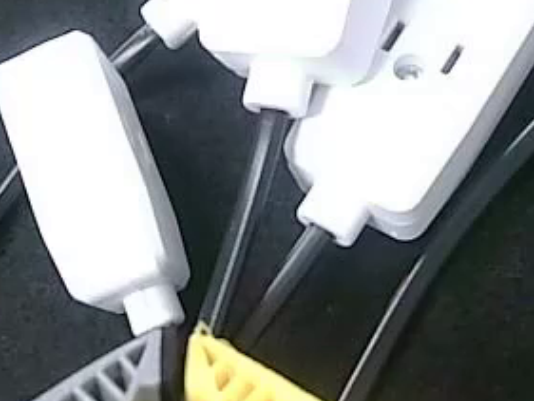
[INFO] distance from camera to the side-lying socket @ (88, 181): 158 millimetres
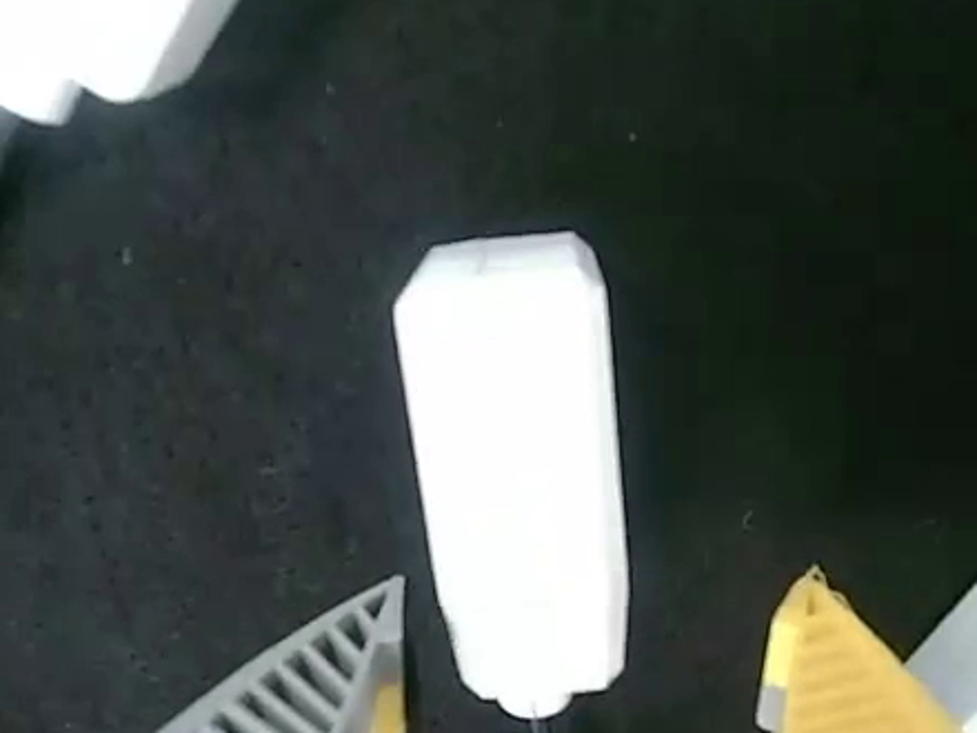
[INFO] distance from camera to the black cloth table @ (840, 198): 123 millimetres
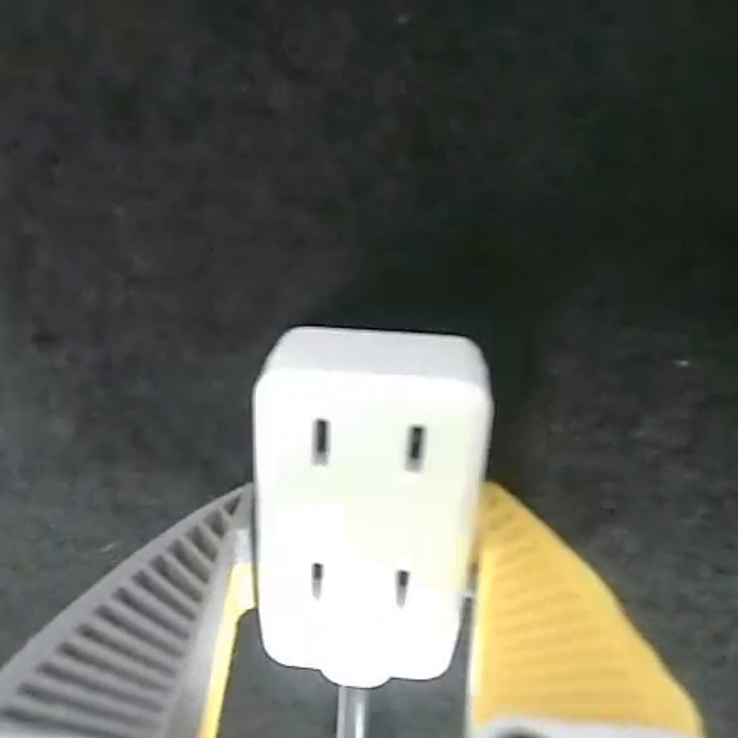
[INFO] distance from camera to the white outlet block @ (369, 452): 102 millimetres
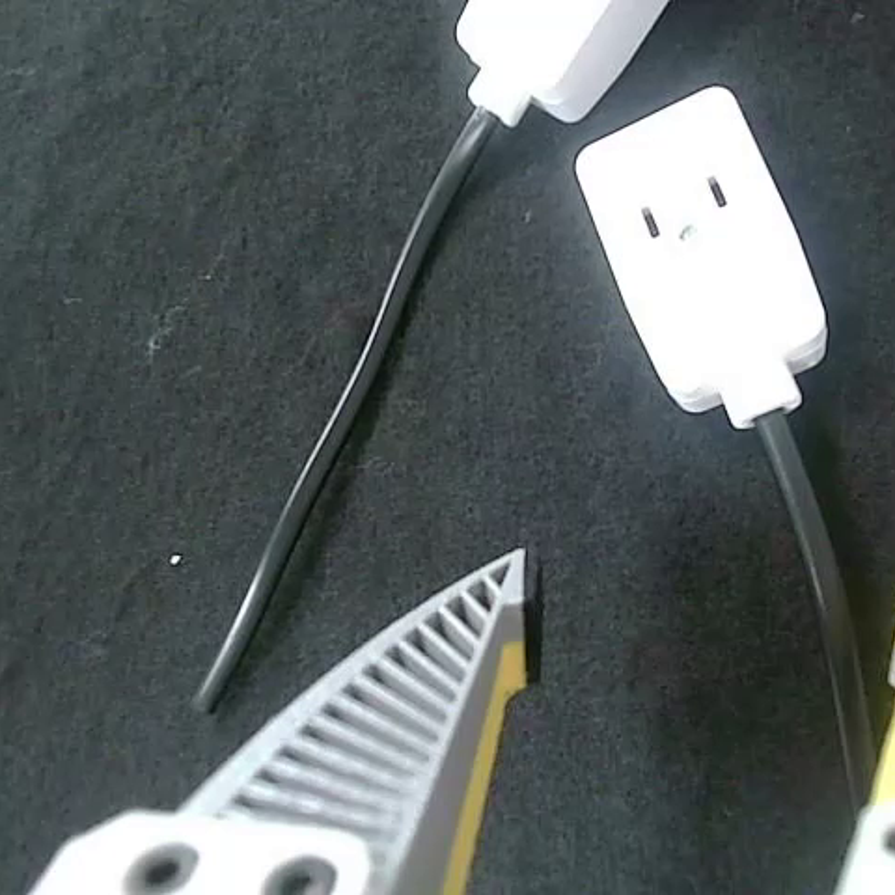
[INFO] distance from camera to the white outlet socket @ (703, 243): 142 millimetres
